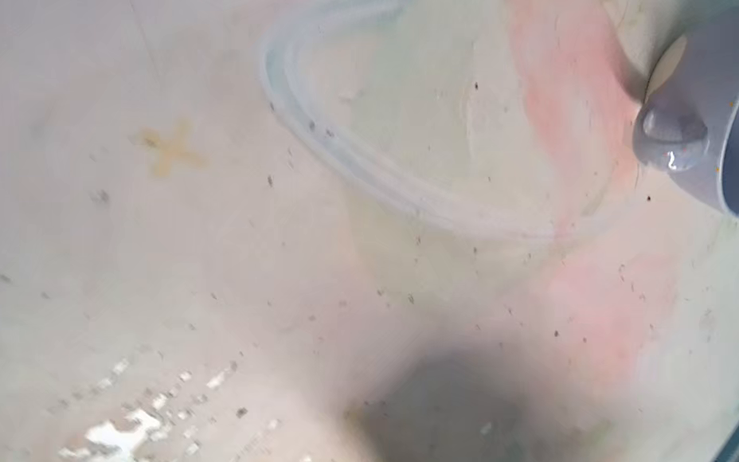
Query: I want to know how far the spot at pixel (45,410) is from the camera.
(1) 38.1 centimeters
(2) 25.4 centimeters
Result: 2
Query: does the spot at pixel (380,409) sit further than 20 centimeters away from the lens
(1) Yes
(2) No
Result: 1
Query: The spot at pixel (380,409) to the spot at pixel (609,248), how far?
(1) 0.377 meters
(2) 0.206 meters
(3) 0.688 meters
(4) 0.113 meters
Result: 2
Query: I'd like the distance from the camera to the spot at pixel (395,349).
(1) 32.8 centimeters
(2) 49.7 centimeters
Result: 1
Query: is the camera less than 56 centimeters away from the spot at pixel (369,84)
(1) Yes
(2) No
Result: 1
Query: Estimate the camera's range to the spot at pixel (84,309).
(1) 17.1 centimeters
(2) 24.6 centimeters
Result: 2
